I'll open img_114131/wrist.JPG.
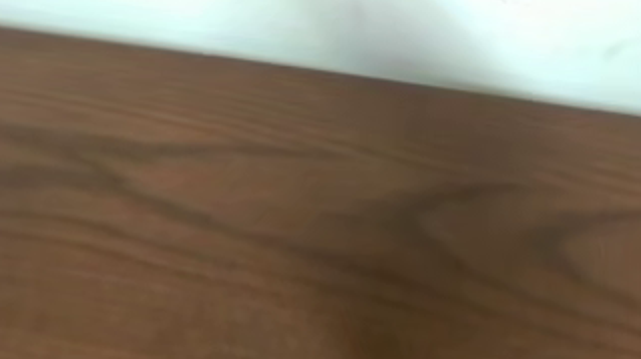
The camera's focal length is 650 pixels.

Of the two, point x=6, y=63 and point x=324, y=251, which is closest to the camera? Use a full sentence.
Of point x=6, y=63 and point x=324, y=251, the lower depth value goes to point x=324, y=251.
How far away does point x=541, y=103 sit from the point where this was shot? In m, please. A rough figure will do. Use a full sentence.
Seen from the camera, point x=541, y=103 lies at a depth of 0.43 m.
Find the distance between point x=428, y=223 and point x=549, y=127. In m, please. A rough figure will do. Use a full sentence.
The distance of point x=428, y=223 from point x=549, y=127 is about 0.11 m.
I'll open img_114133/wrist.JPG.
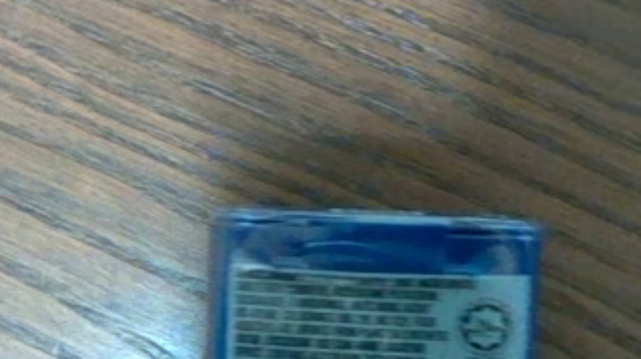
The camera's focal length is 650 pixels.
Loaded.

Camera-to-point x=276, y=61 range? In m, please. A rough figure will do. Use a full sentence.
Along the camera's viewing axis, point x=276, y=61 is 0.10 m out.
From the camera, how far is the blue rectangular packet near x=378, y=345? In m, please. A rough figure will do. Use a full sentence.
The distance from the camera to the blue rectangular packet near x=378, y=345 comes out to 0.07 m.
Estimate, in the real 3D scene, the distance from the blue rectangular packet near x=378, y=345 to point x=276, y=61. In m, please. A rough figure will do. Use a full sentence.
The distance of the blue rectangular packet near x=378, y=345 from point x=276, y=61 is about 0.05 m.
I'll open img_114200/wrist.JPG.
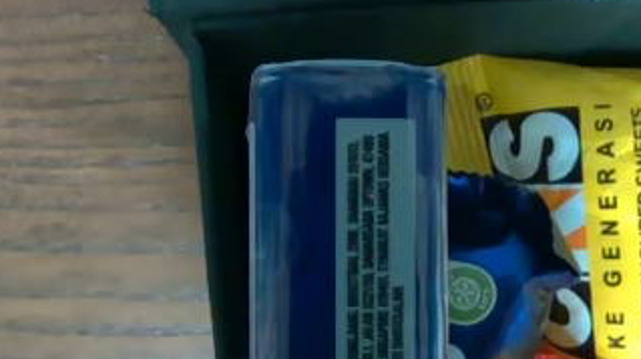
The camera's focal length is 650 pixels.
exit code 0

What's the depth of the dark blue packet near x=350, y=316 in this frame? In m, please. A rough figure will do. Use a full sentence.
The range from the camera to the dark blue packet near x=350, y=316 is 0.07 m.
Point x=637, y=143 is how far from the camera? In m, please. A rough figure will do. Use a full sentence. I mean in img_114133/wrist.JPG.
From where the picture was taken, point x=637, y=143 is about 0.09 m away.
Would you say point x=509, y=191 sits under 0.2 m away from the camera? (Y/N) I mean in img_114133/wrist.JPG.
Y
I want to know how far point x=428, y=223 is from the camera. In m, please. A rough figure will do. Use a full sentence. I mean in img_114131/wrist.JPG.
The distance from the camera to point x=428, y=223 comes out to 0.38 m.
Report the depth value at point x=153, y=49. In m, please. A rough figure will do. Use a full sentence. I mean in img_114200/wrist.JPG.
Point x=153, y=49 is at a depth of 0.18 m.
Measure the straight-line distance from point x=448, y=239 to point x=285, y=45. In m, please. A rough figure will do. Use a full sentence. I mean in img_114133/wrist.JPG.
The distance separating point x=448, y=239 and point x=285, y=45 is roughly 0.04 m.
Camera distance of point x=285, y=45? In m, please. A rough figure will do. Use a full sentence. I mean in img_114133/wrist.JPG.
Point x=285, y=45 appears at a camera distance of 0.10 m.
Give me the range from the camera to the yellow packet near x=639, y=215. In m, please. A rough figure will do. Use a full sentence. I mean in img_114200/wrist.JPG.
Relative to the camera, the yellow packet near x=639, y=215 sits at a depth of 0.12 m.
